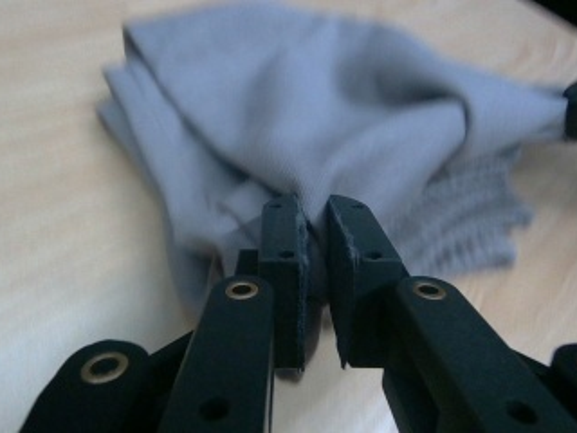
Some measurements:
> How far into the scene is the point at (195, 163), counting from the camera?
6.3 in
> distance camera the point at (568, 332)
7.1 in
> What is the depth value of the point at (534, 18)?
15.4 in
> How far is the point at (453, 94) from where the picture was taken?
6.0 in
